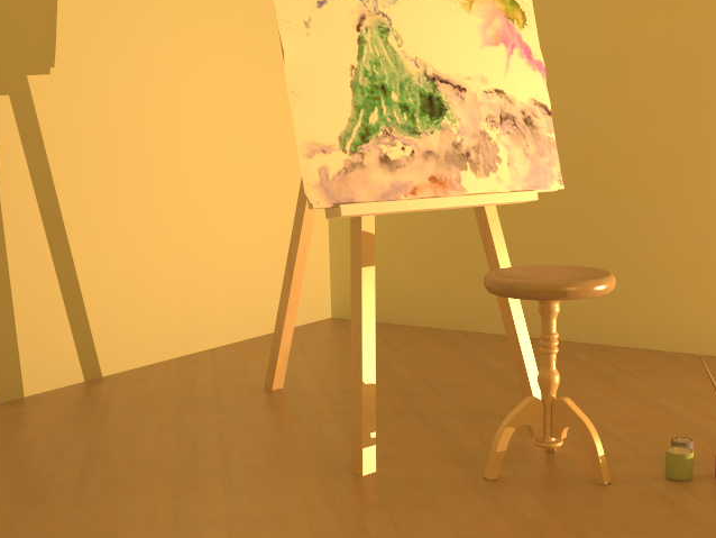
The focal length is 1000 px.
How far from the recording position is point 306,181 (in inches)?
104

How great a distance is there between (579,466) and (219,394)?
1466mm

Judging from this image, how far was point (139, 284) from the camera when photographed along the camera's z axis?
415 centimetres

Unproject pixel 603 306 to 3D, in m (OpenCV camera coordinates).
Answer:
(1.08, 0.16, 4.33)

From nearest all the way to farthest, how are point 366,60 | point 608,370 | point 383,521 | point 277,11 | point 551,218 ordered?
1. point 383,521
2. point 277,11
3. point 366,60
4. point 608,370
5. point 551,218

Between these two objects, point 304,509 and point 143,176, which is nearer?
point 304,509

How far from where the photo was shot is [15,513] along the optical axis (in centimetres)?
252

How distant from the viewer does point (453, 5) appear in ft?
10.1

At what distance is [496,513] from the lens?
2.40 m

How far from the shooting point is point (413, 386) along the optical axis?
369 centimetres

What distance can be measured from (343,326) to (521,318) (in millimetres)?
1887

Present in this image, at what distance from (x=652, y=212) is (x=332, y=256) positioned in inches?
67.6

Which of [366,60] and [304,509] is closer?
[304,509]

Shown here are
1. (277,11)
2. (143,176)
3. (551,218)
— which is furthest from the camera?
(551,218)

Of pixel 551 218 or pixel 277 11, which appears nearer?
pixel 277 11

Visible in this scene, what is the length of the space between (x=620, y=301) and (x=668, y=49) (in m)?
1.07

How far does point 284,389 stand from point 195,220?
1032 millimetres

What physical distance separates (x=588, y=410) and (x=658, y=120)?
143 cm

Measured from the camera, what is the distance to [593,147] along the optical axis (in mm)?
4273

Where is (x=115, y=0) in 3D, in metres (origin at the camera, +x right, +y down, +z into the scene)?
(-0.94, -1.04, 3.98)

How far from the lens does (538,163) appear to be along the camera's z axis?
3215 millimetres

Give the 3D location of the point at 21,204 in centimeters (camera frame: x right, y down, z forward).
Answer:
(-121, -23, 368)

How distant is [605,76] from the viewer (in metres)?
4.21
